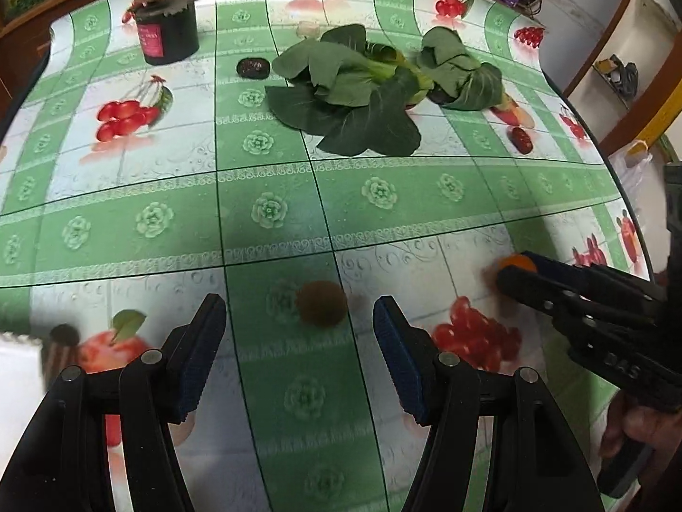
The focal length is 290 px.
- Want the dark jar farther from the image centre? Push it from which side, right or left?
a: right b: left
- a
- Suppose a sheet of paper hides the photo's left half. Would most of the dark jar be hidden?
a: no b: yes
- b
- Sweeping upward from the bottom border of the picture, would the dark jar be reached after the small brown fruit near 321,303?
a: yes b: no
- a
